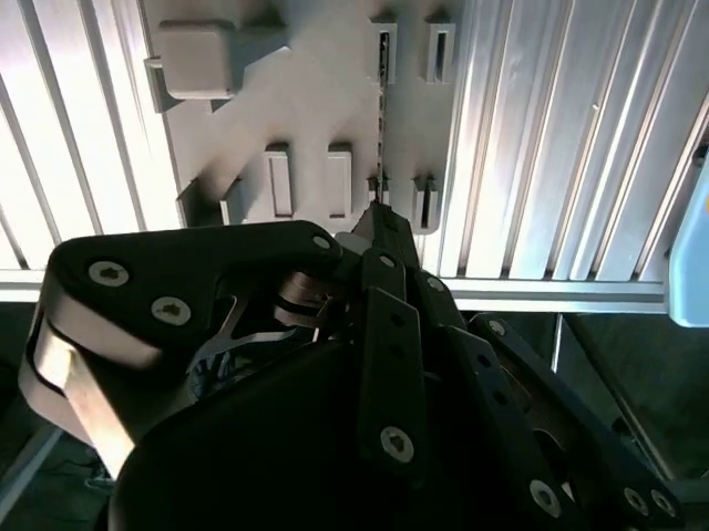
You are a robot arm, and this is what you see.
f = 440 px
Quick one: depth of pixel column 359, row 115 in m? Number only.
0.318
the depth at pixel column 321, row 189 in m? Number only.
0.347
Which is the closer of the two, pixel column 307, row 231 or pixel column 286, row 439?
pixel column 286, row 439
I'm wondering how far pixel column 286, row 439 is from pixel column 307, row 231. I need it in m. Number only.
0.061
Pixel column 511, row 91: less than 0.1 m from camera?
No.
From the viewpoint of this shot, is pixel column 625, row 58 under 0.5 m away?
Yes.
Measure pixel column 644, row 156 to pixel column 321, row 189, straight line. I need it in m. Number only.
0.251
